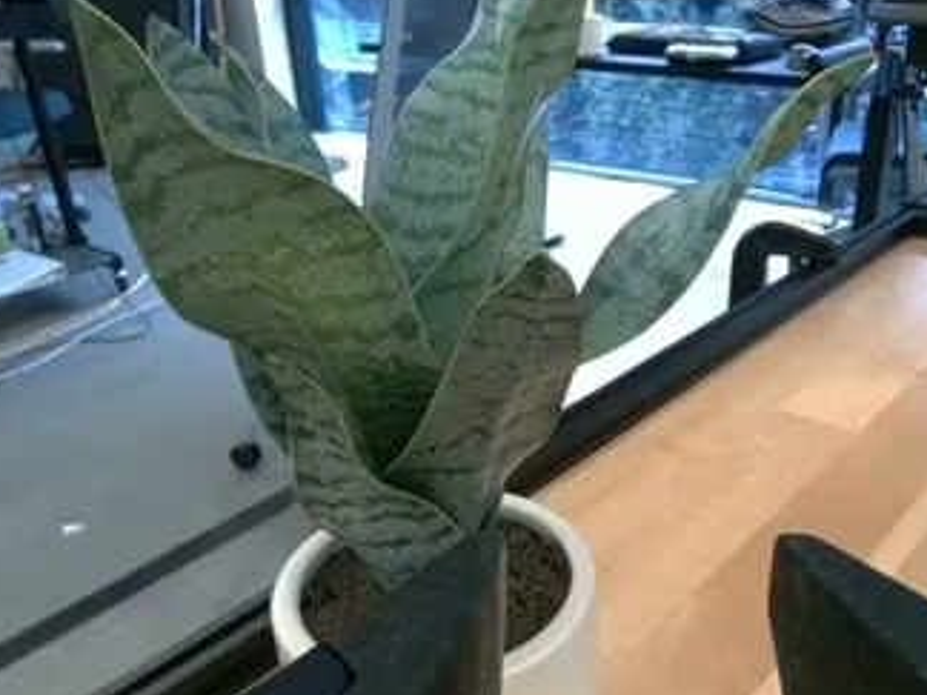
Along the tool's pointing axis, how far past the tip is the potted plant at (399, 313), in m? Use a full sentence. The potted plant at (399, 313) lies ahead of the gripper tips, along the gripper axis, by 0.089 m.
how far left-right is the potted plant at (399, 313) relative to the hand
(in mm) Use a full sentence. Taken left-right from the claw, the potted plant at (399, 313) is located 43 mm left.
